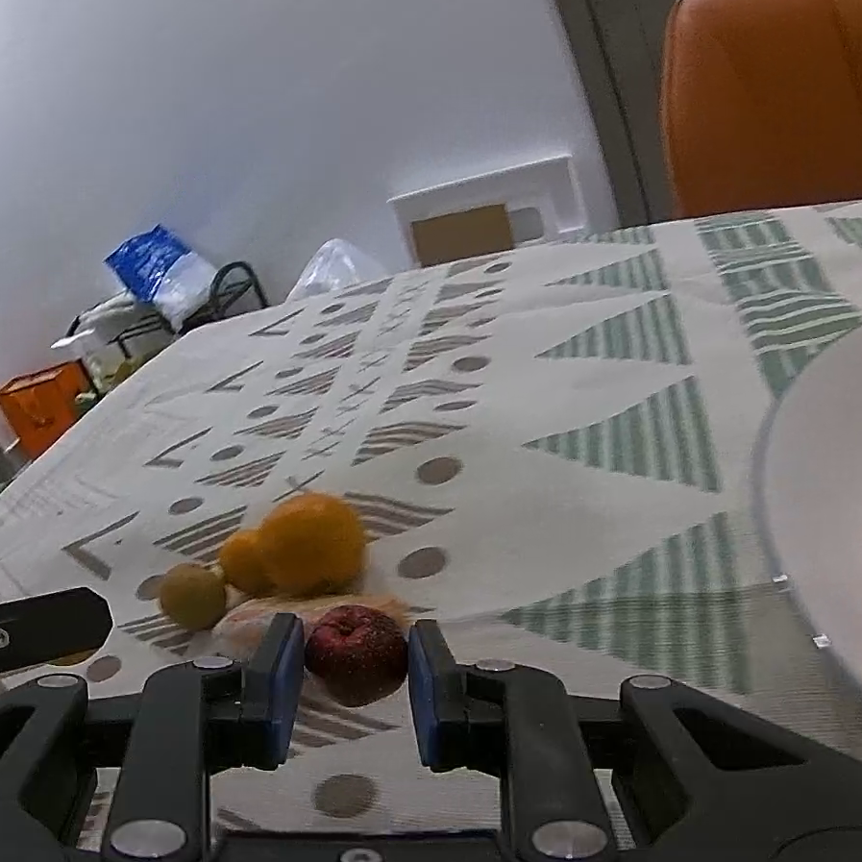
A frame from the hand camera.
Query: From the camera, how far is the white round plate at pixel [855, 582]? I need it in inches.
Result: Close to 6.0 inches.
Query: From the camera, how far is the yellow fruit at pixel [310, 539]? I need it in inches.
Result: Close to 9.6 inches.
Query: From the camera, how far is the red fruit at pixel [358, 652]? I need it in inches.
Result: Close to 4.8 inches.
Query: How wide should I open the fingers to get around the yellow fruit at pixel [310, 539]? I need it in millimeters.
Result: About 37 millimeters across.
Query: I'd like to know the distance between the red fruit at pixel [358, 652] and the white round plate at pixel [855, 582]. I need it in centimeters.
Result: It comes to 13.2 centimeters.
